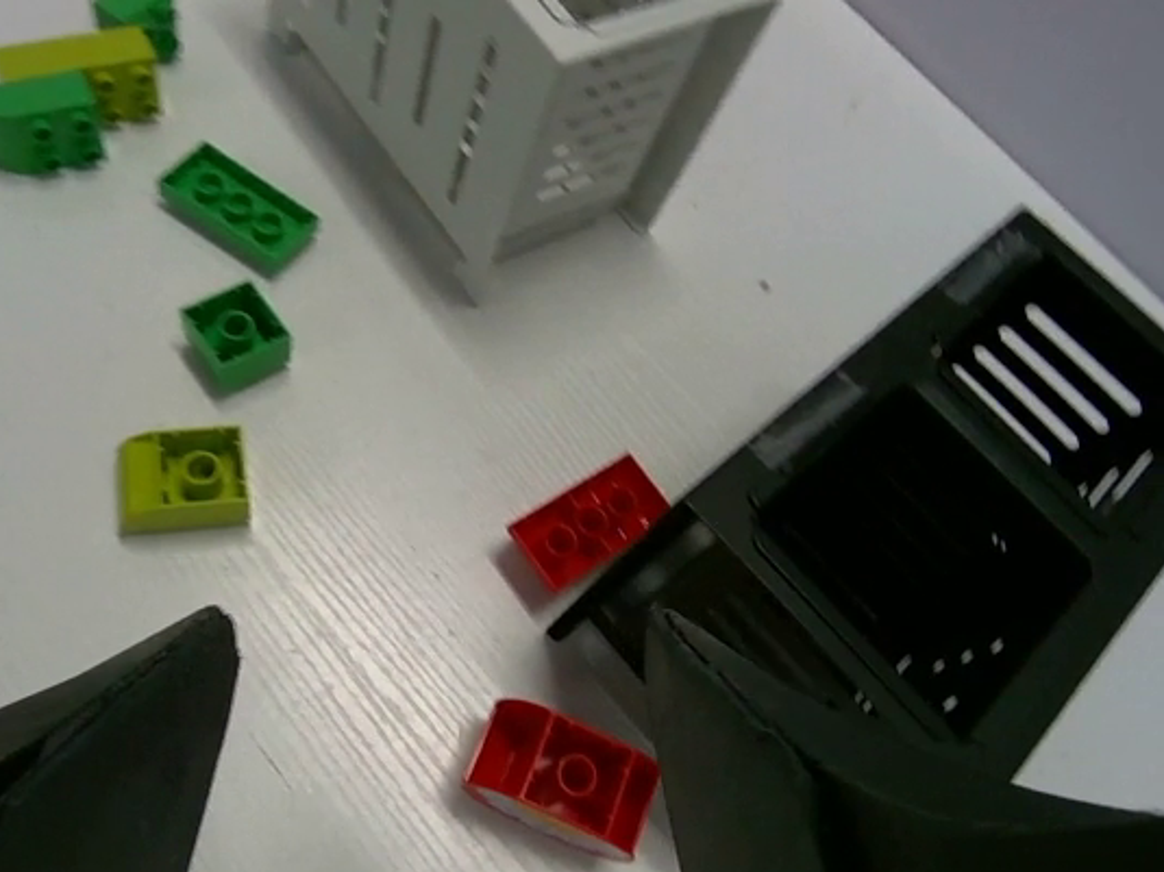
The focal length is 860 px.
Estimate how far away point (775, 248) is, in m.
0.440
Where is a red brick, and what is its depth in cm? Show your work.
Position in the image: (564, 777)
Endpoints: (480, 739), (648, 816)
Apparent span = √((648 − 480)² + (816 − 739)²) = 185 px
Actual span ≈ 6.2 cm
Depth = focal length × actual span ÷ apparent span = 860 × 6.2 ÷ 185 = 28.8 cm
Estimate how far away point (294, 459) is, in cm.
34.2
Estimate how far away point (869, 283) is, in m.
0.445
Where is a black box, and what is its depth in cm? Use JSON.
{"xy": [932, 522], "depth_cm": 27.0}
